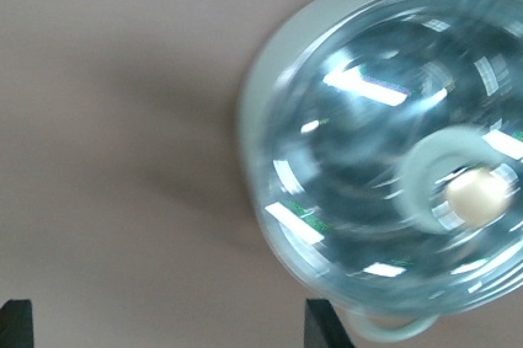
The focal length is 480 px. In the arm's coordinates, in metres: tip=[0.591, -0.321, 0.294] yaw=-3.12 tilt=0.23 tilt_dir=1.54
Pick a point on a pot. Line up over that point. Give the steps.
Pot: pixel (410, 199)
Spot straight below the gripper: (191, 95)
Offset right in the image ≈ 0.137 m
Offset up in the image ≈ -0.025 m
Image right, in the arm's axes = (cos(yaw), sin(yaw)) = (cos(-3.12), sin(-3.12)) = (-1.000, -0.022)
Image up, in the arm's axes = (-sin(yaw), cos(yaw)) = (0.022, -1.000)
Move = offset right × image right + offset up × image up = 0.137 × (-1.000, -0.022) + (-0.025) × (0.022, -1.000) = (-0.138, 0.022) m
Target = tip + move = (0.591, -0.321) + (-0.138, 0.022) = (0.453, -0.299) m
Distance to move = √((-0.138)² + 0.022²) = 0.140 m
Already lined up (within 0.02 m)? 0.140 ≥ 0.02, so no
